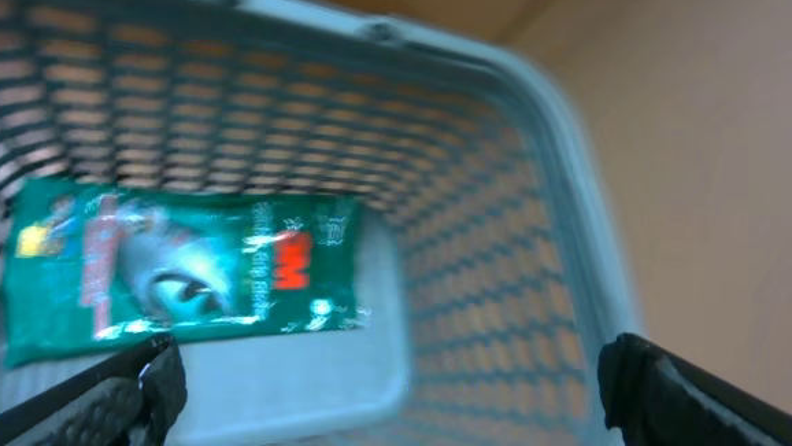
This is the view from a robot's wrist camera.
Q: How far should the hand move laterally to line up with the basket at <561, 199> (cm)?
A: 12.3 centimeters to the right, more or less.
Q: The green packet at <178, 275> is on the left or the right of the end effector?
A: Hmm, left.
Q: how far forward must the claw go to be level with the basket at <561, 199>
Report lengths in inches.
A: I'd say 9.1 inches.
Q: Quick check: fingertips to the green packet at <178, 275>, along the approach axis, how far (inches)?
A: The green packet at <178, 275> is 9.5 inches ahead.
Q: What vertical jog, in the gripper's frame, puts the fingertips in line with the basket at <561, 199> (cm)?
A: The up/down move of the end effector in its own frame that lines it up with the basket at <561, 199> is 7.5 centimeters down.
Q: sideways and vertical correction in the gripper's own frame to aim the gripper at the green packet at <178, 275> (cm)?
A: It's 18.8 centimeters to the left and 15.3 centimeters down.
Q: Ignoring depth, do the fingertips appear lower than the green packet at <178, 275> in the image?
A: Yes.
